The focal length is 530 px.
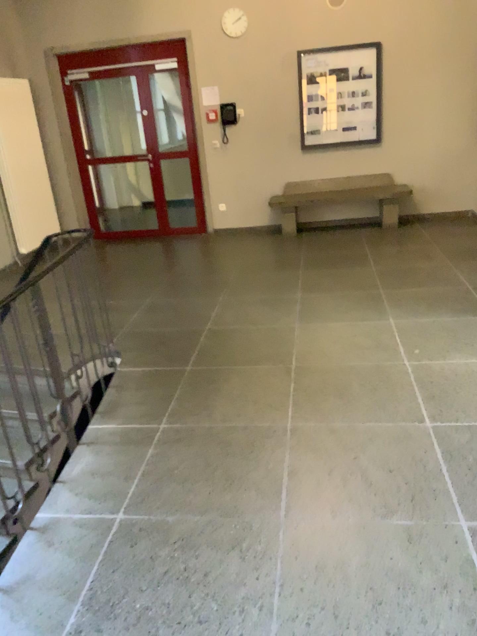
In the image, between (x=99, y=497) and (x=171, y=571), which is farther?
(x=99, y=497)

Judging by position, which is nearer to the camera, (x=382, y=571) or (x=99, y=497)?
(x=382, y=571)

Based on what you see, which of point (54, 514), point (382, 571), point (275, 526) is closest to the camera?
point (382, 571)

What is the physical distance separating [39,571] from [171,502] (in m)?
0.57

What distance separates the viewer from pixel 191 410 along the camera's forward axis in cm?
300

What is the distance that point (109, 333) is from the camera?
3.46m

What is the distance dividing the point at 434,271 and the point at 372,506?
317 centimetres

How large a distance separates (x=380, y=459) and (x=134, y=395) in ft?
4.96

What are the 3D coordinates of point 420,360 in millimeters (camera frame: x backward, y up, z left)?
(-3283, -303, -1125)

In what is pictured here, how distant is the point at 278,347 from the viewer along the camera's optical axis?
3664 millimetres

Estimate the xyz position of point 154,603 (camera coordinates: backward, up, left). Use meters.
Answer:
(-1.83, -1.00, 0.29)

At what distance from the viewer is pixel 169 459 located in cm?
258

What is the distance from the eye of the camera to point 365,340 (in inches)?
143

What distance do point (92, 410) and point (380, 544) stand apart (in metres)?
1.75

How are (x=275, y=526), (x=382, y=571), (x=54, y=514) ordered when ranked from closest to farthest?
(x=382, y=571) → (x=275, y=526) → (x=54, y=514)

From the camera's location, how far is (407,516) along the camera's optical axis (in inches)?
81.8

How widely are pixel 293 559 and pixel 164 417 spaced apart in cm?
122

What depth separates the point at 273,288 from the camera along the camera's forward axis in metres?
4.84

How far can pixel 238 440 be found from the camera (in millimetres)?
2682

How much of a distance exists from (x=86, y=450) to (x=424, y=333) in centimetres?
232

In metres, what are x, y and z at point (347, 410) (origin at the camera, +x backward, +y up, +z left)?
(-2.84, -0.53, -0.59)

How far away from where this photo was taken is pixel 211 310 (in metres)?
4.48
